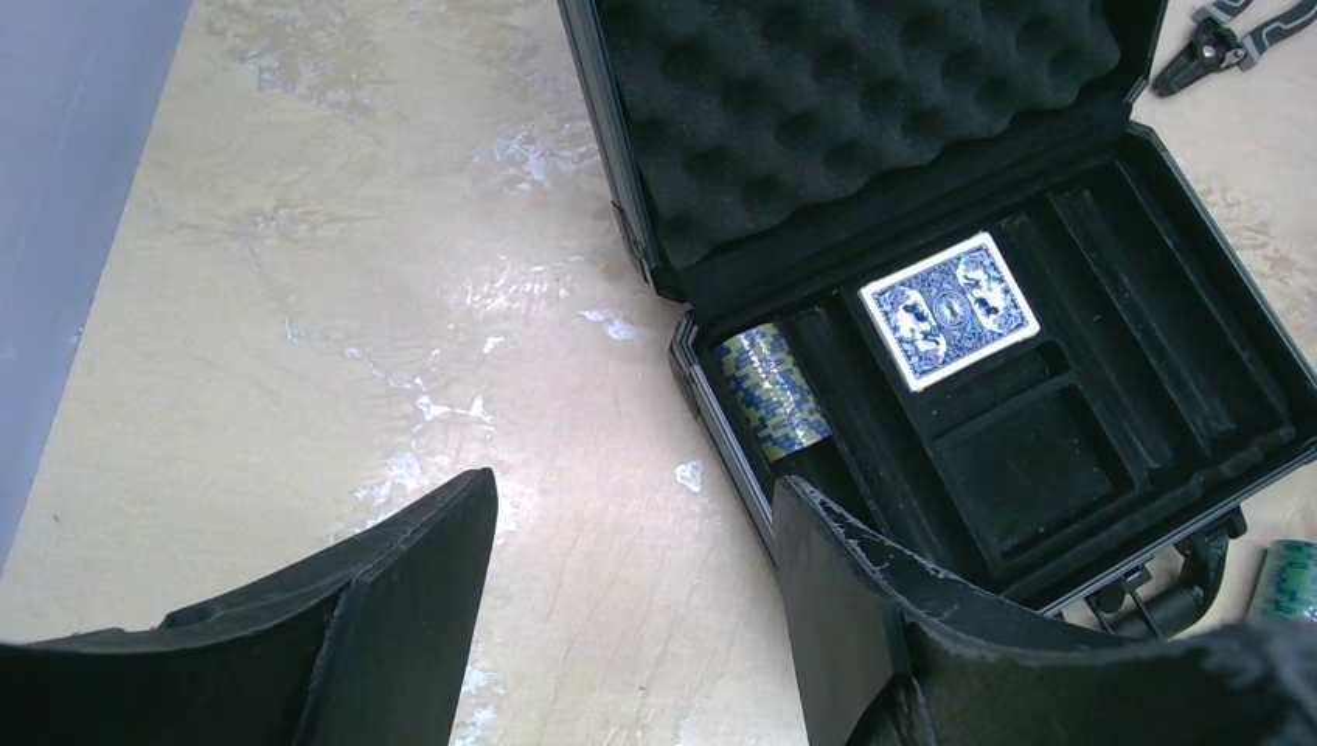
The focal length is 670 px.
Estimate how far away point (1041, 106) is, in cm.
38.3
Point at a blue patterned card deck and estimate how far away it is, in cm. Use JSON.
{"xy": [948, 310], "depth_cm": 38.1}
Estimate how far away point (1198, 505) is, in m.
0.352
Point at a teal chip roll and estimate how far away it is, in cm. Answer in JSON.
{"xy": [761, 372], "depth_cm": 34.3}
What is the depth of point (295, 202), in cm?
38.7
